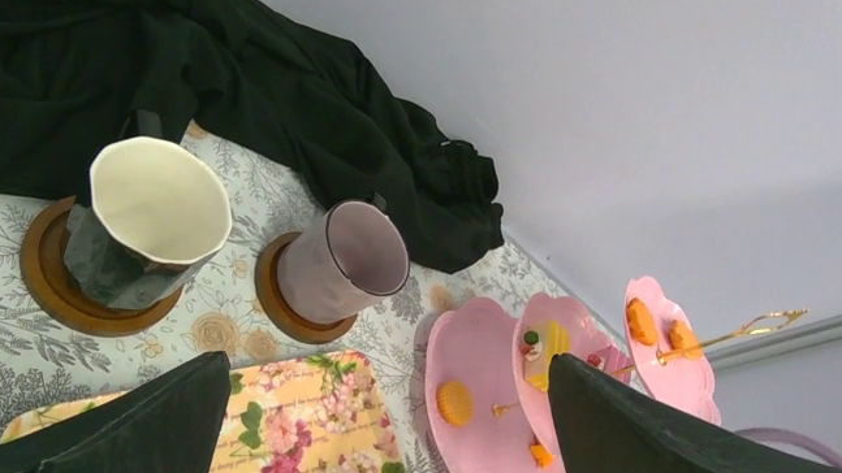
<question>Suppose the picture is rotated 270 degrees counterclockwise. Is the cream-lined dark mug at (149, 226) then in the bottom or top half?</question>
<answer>Top.</answer>
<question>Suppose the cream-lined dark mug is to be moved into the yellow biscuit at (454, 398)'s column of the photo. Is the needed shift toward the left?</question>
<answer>No.</answer>
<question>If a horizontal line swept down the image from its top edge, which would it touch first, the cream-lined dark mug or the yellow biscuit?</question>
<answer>The cream-lined dark mug.</answer>
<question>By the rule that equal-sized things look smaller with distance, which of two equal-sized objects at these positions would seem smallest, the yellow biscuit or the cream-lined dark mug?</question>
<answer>The yellow biscuit.</answer>
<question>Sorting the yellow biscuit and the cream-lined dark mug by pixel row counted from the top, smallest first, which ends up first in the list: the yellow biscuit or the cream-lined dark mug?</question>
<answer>The cream-lined dark mug.</answer>
